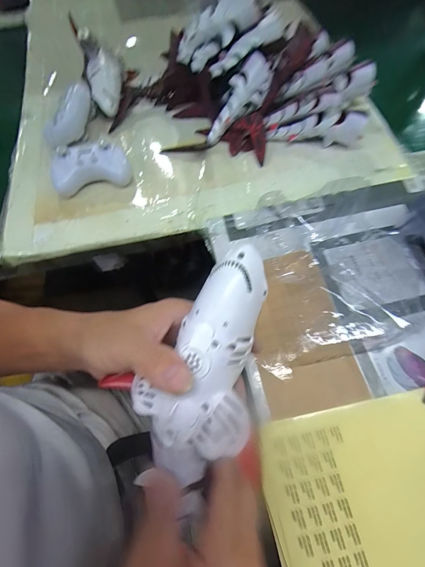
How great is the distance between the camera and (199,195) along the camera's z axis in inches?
16.78

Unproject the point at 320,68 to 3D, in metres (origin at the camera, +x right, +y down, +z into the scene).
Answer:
(0.171, -0.342, 0.455)

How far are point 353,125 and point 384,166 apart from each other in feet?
0.257

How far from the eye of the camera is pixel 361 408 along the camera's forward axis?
0.306m

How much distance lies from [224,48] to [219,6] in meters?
0.048

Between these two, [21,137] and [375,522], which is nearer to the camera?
[375,522]

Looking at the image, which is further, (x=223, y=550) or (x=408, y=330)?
(x=408, y=330)

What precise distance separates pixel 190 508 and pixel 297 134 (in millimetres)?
489

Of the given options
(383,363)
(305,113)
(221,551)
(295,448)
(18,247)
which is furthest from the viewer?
(305,113)

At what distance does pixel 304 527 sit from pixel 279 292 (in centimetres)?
23.3

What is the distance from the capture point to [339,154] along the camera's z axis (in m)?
0.452

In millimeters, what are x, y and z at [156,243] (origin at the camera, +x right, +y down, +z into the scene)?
(-86, -62, 436)

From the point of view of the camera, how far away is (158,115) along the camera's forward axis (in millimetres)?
519

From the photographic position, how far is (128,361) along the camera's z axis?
7.88 inches

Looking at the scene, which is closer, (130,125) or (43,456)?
(43,456)

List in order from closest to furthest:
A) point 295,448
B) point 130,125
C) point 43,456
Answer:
point 43,456 < point 295,448 < point 130,125

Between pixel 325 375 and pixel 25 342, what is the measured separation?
31.4cm

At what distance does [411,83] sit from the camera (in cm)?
97.1

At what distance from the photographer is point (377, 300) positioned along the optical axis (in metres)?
0.358

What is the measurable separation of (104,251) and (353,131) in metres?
0.411

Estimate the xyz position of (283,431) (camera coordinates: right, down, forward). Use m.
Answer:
(0.074, 0.153, 0.297)

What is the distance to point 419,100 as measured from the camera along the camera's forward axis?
1040mm

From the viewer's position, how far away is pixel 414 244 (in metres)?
0.380
